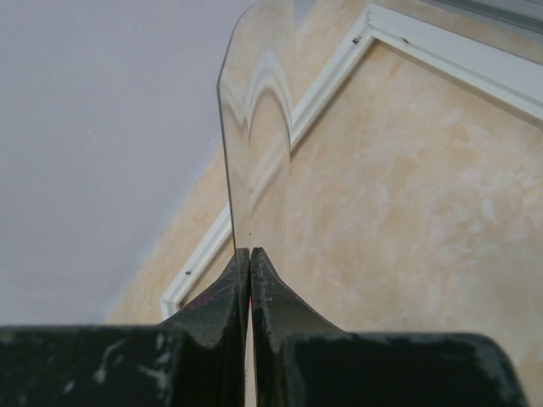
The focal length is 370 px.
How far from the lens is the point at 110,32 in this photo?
454 millimetres

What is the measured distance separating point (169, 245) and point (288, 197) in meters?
0.29

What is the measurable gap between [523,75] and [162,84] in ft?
1.42

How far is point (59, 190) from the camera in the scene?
55.9 cm

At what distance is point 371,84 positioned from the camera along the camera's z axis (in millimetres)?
352

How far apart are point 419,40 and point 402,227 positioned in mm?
147

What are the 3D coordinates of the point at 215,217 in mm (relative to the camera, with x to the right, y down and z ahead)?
(-78, 20, 511)

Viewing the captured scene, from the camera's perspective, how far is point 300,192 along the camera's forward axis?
0.39 meters

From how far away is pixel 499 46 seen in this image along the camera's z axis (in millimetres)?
265

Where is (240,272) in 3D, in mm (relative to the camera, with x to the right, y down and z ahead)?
(-10, 22, 114)

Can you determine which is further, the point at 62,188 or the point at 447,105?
the point at 62,188

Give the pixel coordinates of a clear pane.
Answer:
(253, 170)

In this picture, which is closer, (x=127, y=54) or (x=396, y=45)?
(x=396, y=45)

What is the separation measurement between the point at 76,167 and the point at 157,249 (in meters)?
0.19

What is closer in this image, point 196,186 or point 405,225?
point 405,225

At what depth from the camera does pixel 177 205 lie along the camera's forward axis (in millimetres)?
629

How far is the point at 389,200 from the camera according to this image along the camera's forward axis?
29.8 cm

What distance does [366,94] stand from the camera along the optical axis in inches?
13.93
